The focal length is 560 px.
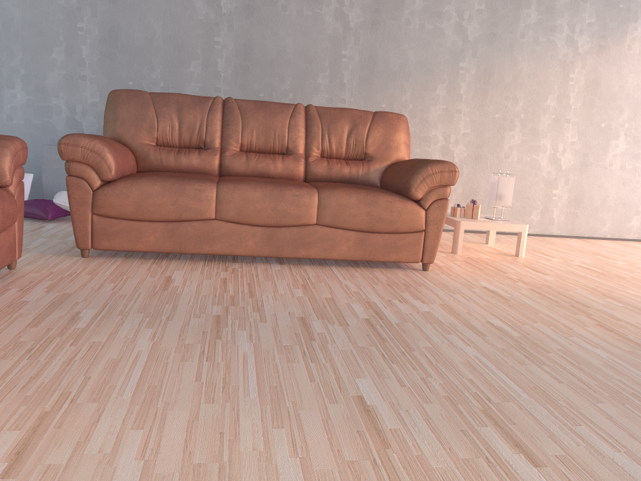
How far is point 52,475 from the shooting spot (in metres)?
1.10

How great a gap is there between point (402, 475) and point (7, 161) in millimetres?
2163

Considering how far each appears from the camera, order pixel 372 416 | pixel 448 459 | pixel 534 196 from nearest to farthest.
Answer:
pixel 448 459 < pixel 372 416 < pixel 534 196

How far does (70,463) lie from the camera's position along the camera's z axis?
1147 millimetres

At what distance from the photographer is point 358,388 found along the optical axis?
63.3 inches

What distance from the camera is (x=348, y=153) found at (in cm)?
380

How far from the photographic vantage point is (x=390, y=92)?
4.79m

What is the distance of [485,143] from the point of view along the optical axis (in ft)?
16.4

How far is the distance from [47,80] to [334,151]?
2412 mm

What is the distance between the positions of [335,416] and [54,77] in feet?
13.2

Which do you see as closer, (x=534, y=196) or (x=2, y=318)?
(x=2, y=318)

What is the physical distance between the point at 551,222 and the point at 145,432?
15.6ft

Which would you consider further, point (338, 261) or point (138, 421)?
point (338, 261)

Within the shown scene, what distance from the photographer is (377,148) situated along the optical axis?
380 cm

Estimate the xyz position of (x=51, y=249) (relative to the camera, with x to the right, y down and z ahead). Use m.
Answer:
(-1.51, 0.05, 3.12)

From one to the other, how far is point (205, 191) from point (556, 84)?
3.59 meters

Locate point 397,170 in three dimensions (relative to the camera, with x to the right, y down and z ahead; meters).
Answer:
(0.49, -0.45, 3.53)

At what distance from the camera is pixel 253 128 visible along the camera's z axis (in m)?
3.66

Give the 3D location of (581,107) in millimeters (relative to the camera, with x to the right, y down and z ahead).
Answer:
(2387, -1218, 5083)

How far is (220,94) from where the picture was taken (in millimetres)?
4581

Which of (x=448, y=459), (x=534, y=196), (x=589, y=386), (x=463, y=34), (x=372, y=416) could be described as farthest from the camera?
(x=534, y=196)

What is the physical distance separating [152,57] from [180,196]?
6.66 feet

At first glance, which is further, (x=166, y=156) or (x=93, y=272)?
(x=166, y=156)
